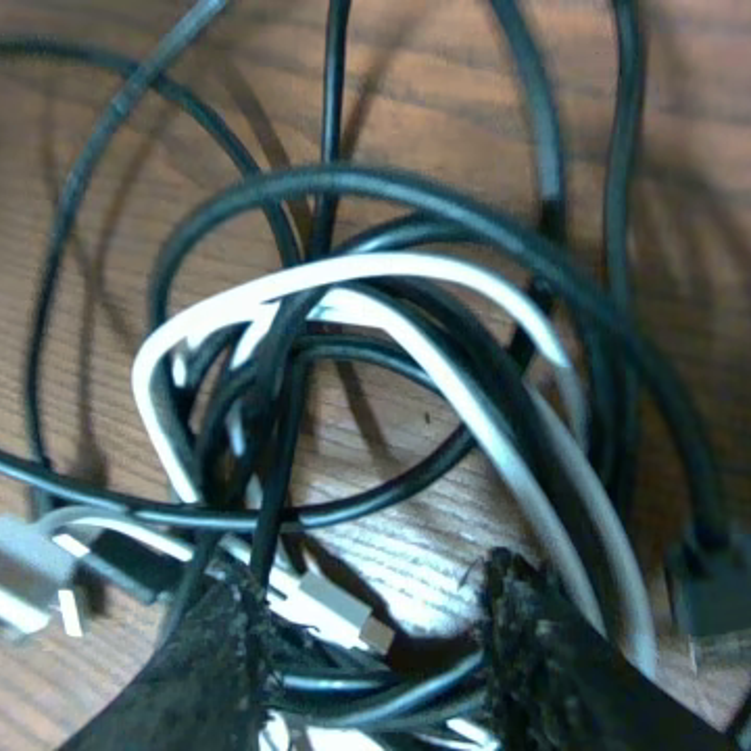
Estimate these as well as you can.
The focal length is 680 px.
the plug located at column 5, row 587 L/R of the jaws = left
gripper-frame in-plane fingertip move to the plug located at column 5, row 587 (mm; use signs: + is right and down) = (-83, 41)
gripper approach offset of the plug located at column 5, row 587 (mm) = 51
